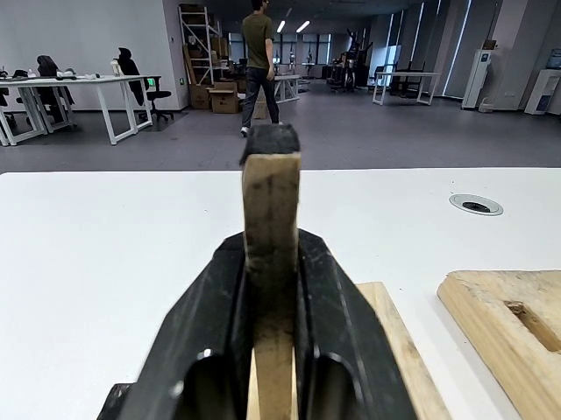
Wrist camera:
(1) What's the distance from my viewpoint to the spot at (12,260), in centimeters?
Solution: 23.6cm
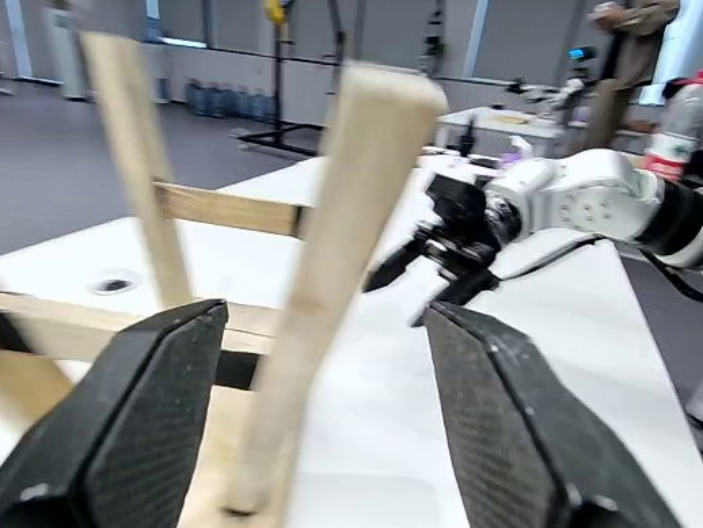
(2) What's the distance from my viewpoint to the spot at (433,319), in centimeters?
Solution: 9.5cm
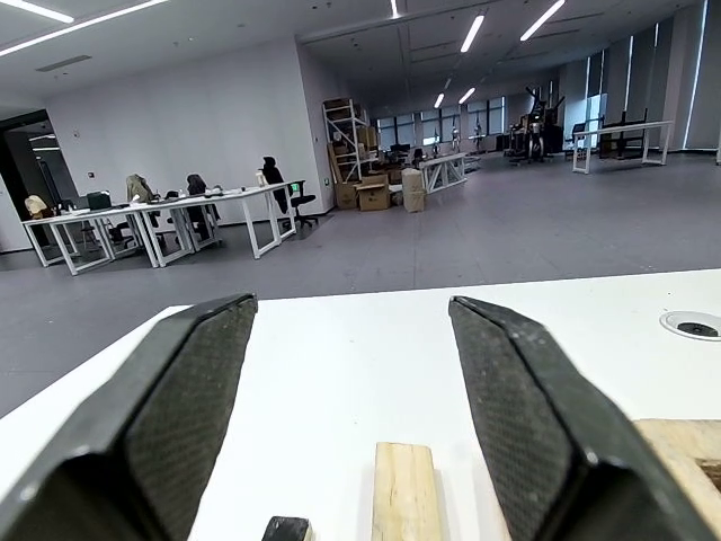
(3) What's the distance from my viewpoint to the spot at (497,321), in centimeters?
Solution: 7.4cm
